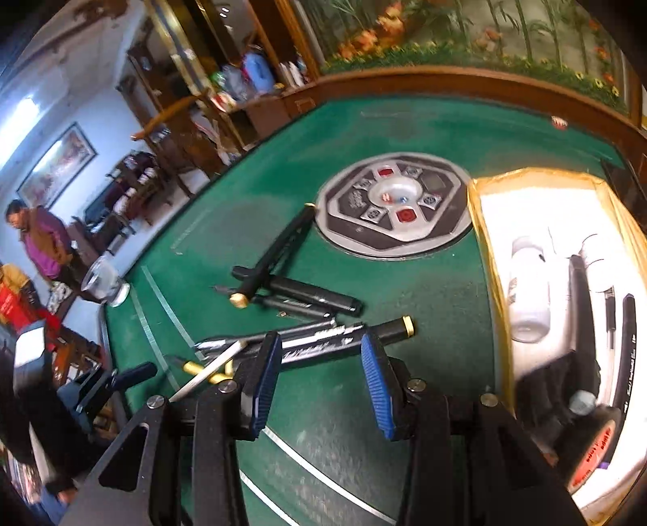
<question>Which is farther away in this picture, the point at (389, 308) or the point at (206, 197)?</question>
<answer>the point at (206, 197)</answer>
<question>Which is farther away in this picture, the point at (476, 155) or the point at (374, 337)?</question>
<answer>the point at (476, 155)</answer>
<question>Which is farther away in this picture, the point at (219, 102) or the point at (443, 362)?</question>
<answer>the point at (219, 102)</answer>
